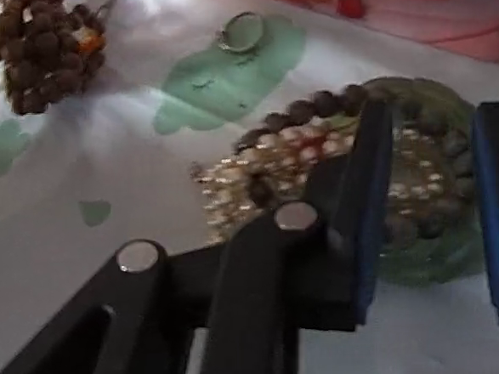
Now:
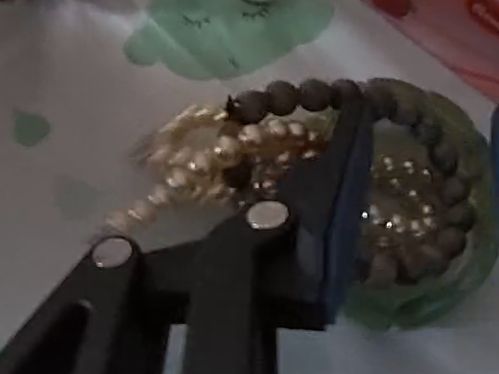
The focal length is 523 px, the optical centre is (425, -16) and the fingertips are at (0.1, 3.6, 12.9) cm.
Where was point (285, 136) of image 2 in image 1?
[296, 138]
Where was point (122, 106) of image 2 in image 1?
[162, 171]
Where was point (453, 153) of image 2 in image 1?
[441, 118]
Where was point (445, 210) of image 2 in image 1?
[449, 163]
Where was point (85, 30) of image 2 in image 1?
[117, 124]
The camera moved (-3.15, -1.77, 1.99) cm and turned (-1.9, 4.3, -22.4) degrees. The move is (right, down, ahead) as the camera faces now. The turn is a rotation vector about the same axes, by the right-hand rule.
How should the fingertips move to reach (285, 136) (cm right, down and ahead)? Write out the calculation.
Match in image 1: (296, 138)
Lens distortion: too large to triangulate
Depth ≈ 11.9 cm
Right of the camera ≈ -3.4 cm
Down from the camera ≈ 3.6 cm
Offset = (right, down, depth) - fingertips = (-3.4, 3.6, 11.9) - (0.1, 3.6, 12.9) = (-3.5, 0.0, -1.0) cm
Is that point where the fingertips would close? maybe
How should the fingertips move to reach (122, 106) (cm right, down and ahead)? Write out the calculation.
Match in image 1: (162, 171)
Lens distortion: too large to triangulate
Depth ≈ 12.9 cm
Right of the camera ≈ -8.7 cm
Down from the camera ≈ 3.5 cm
Offset = (right, down, depth) - fingertips = (-8.7, 3.5, 12.9) - (0.1, 3.6, 12.9) = (-8.8, -0.1, 0.0) cm
Is that point where the fingertips would close? no
